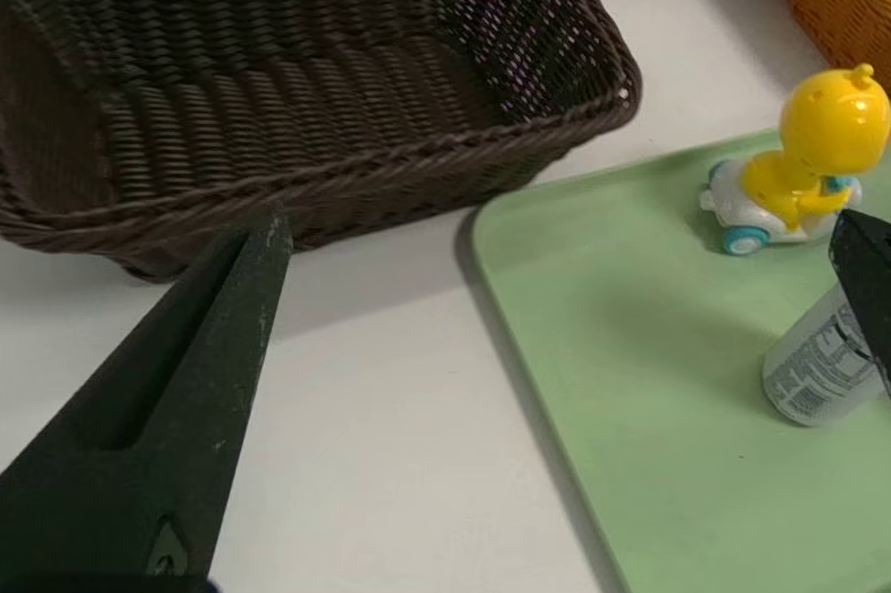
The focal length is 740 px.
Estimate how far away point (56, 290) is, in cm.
37.3
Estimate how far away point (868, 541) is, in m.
0.354
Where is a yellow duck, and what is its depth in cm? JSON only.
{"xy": [838, 105], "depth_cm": 35.7}
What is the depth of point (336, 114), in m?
0.448
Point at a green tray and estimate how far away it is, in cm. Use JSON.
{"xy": [772, 531], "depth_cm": 35.1}
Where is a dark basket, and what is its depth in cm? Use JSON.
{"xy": [327, 50], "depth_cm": 47.4}
